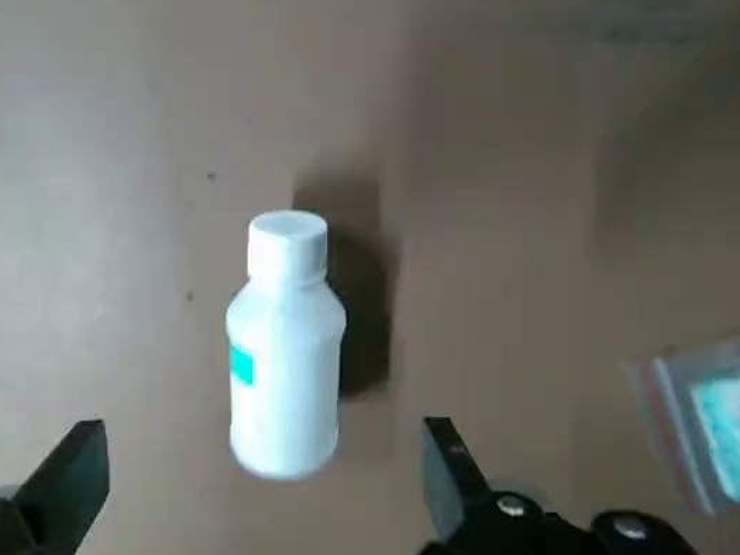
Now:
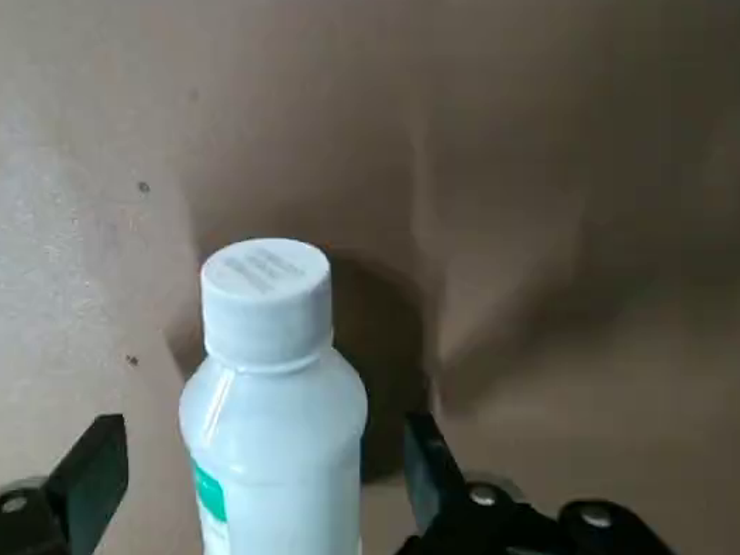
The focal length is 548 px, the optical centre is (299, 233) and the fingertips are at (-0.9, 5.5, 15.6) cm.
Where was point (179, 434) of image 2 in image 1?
[224, 334]
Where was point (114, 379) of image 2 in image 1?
[177, 309]
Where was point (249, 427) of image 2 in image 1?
[270, 320]
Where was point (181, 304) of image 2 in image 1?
[227, 257]
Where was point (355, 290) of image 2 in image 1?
[341, 251]
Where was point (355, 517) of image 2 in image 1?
[331, 398]
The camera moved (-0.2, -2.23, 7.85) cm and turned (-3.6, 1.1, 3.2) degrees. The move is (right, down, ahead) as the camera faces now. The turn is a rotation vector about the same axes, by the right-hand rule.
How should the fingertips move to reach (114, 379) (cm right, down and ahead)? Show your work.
In image 1: (177, 309)
Lens distortion: small
With the camera's turn undone = (177, 309) rotated by (3.6, -1.1, -3.2) degrees = (170, 281)
Disparity in y = 281 - 379 = -98 px
Pixels from centre = 281 - 233 = 48 px
Depth = (focal length * move down - pixels from centre * move ahead) / disparity = (548 * (-2.23) - 48 * 7.85) / (-98) = (-1222.04 - 376.8) / (-98) = -1598.84 / (-98) = 16.3 cm
Right of the camera = (x - centre x) * depth / focal length = (114 - 299) * 16.3 / 548 = -5.5 cm
Down from the camera = (y - centre y) * depth / focal length = (379 - 233) * 16.3 / 548 = 4.3 cm
From the fingertips = (right, down, depth) - fingertips = (-5.5, 4.3, 16.3) - (-0.9, 5.5, 15.6) = (-4.6, -1.2, 0.7) cm
Between the fingers? maybe
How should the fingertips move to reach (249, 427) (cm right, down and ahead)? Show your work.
In image 1: (270, 320)
Lens distortion: small
With the camera's turn undone = (270, 320) rotated by (3.6, -1.1, -3.2) degrees = (264, 287)
Disparity in y = 287 - 427 = -140 px
Pixels from centre = 287 - 233 = 54 px
Depth = (focal length * move down - pixels from centre * move ahead) / disparity = (548 * (-2.23) - 54 * 7.85) / (-140) = (-1222.04 - 423.9) / (-140) = -1645.94 / (-140) = 11.8 cm
Right of the camera = (x - centre x) * depth / focal length = (249 - 299) * 11.8 / 548 = -1.1 cm
Down from the camera = (y - centre y) * depth / focal length = (427 - 233) * 11.8 / 548 = 4.2 cm
From the fingertips = (right, down, depth) - fingertips = (-1.1, 4.2, 11.8) - (-0.9, 5.5, 15.6) = (-0.2, -1.3, -3.8) cm
Between the fingers? maybe
